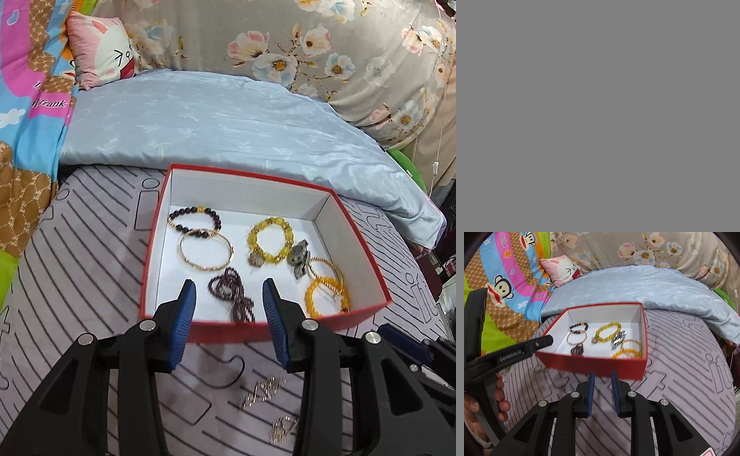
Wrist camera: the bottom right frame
Please identify which of point (680, 319) and the box at pixel (591, 363) is nearest the camera. Tell me briefly. Answer: Looks like the box at pixel (591, 363).
what depth is point (681, 394) at
Tell me briefly. Answer: It's 14.0 centimetres away.
Point (594, 328) to the box at pixel (591, 363), how far? Tell me briefly. Answer: About 16.5 centimetres.
Could you tell me how far apart point (681, 394) and point (680, 319) really are? Tell me briefly. Answer: ~24.4 centimetres
distance point (597, 405) and point (607, 299)
Tell me briefly. Answer: 34.0 centimetres
point (597, 405) vs point (594, 328), which is further away
Tell me briefly. Answer: Point (594, 328) is deeper.
